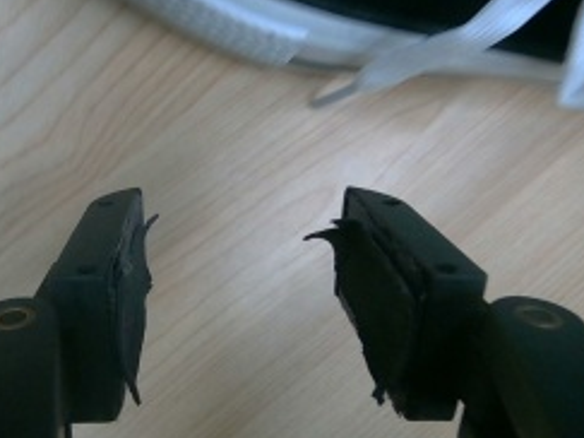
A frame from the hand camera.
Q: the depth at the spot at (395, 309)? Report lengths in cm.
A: The depth of the spot at (395, 309) is 8.8 centimeters.
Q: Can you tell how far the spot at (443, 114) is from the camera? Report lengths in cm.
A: From where the picture was taken, the spot at (443, 114) is about 18.2 centimeters away.
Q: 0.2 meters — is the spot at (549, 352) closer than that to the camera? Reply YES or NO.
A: YES
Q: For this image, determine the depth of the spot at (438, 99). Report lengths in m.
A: The distance from the camera to the spot at (438, 99) is 0.181 meters.
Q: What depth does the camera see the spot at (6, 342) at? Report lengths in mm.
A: In camera coordinates, the spot at (6, 342) has a depth of 63 millimeters.
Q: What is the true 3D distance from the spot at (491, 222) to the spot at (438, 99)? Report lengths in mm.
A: The 3D distance between the spot at (491, 222) and the spot at (438, 99) comes to 46 millimeters.
